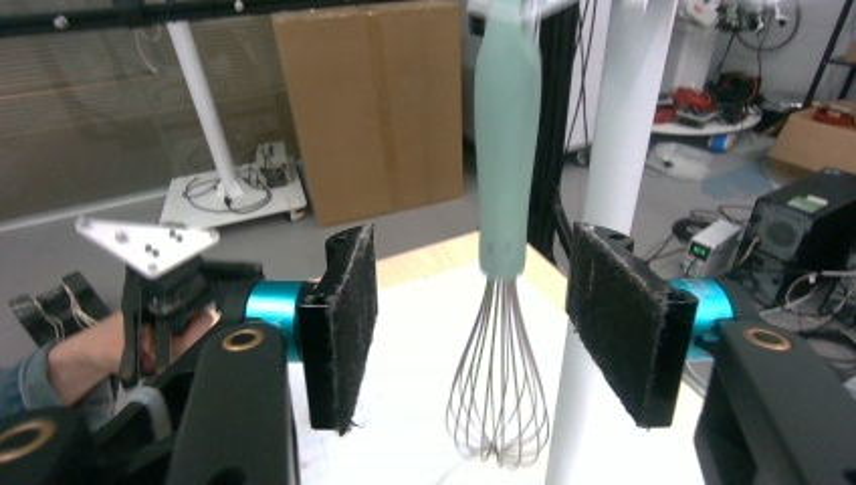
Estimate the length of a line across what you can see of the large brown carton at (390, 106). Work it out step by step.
Actual size ≈ 71.6 cm
Edge pixels: (295, 120), (459, 97)
Apparent size = √((459 − 295)² + (120 − 97)²) = 166 px
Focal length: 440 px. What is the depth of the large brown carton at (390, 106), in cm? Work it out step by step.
Distance from the camera = focal length × actual size / apparent size = 440 × 71.6 / 166 = 189.8 cm
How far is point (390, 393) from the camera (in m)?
0.508
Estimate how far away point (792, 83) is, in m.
2.575
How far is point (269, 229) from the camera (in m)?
2.044
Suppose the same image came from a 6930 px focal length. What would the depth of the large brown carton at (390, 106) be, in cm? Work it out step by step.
Distance from the camera = focal length × actual size / apparent size = 6930 × 71.6 / 166 = 2989.1 cm
